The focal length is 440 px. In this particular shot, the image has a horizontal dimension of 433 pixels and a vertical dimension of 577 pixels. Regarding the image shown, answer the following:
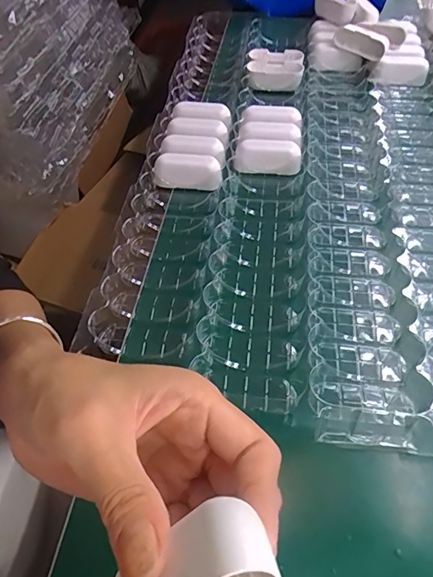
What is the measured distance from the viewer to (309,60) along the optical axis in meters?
0.546

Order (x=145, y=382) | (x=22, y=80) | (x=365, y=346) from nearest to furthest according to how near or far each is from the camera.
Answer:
(x=145, y=382) < (x=365, y=346) < (x=22, y=80)

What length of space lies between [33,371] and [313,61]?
20.22 inches

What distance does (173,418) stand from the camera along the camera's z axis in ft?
0.611

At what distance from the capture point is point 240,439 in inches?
6.86

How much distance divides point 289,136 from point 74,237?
0.539m

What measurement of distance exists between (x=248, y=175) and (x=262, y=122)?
0.190ft

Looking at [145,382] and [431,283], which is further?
[431,283]

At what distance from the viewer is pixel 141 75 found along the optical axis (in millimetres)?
1508

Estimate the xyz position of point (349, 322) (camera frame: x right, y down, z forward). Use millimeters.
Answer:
(100, 25, 332)

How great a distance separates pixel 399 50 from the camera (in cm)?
54.4

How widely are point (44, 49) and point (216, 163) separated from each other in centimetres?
56.2

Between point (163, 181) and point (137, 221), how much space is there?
0.061 m

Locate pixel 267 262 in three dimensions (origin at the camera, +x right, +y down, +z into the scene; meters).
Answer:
(0.042, -0.022, 0.368)

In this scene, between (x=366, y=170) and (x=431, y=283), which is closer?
(x=431, y=283)

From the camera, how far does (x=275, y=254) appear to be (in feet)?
1.228

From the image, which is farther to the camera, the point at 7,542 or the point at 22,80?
the point at 22,80

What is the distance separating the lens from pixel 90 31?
970mm

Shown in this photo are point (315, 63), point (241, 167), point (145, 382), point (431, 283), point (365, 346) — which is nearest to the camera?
point (145, 382)

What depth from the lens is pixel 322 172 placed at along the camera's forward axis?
0.430m

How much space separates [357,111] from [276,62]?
0.117 m

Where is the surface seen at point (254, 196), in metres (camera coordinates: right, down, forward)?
(0.036, -0.087, 0.417)

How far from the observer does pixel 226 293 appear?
0.343m
